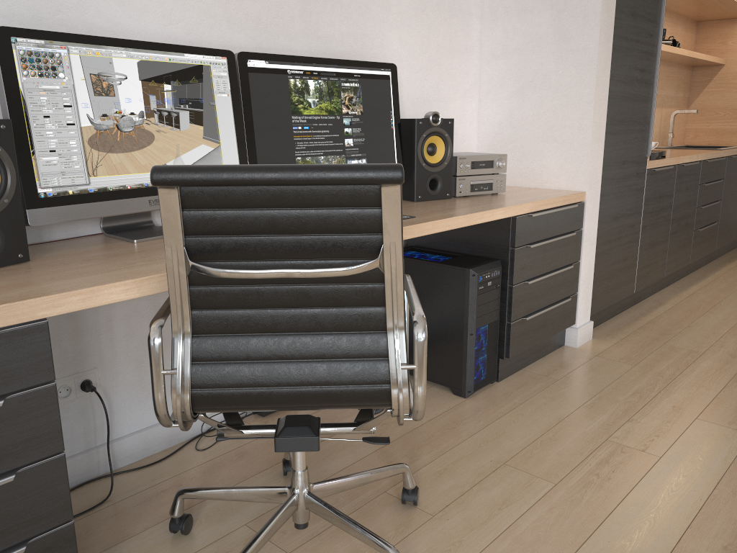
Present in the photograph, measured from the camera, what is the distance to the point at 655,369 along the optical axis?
2.81 meters

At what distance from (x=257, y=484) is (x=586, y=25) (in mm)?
2314

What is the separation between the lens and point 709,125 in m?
5.53

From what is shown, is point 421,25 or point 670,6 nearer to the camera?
point 421,25

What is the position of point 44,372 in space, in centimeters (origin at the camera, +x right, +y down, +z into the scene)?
(-62, 18, 123)

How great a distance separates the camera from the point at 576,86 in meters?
2.86

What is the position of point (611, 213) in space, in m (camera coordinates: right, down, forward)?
(1.21, -0.31, 3.18)

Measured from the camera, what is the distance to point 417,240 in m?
2.83

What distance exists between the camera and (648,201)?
3547mm

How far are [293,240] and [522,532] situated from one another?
1037mm

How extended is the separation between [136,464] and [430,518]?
3.15 ft

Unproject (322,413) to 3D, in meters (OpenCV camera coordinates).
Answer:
(-0.17, 0.52, 2.40)

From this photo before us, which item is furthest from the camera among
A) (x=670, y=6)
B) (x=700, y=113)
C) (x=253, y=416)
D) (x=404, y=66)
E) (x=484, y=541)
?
(x=700, y=113)

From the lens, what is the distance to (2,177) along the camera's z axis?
1.42 m

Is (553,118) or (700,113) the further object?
(700,113)

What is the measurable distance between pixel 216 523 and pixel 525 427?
112 cm

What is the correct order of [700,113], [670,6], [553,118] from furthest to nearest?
[700,113] → [670,6] → [553,118]

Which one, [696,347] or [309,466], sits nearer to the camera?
[309,466]

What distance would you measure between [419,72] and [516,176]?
2.36ft

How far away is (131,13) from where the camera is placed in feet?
6.04

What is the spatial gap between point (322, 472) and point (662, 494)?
102 cm

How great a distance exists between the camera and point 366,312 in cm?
136

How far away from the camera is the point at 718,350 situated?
9.96ft
